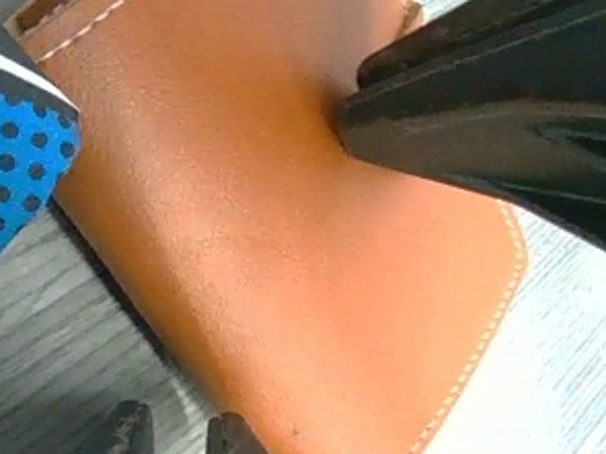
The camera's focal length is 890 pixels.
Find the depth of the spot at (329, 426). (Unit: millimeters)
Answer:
152 mm.
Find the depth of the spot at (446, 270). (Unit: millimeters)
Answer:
173 mm.
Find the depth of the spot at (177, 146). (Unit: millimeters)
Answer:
127 mm.
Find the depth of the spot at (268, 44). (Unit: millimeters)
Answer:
137 mm.
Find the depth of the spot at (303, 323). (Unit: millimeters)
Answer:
147 mm.
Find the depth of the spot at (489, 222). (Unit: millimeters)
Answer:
183 mm.
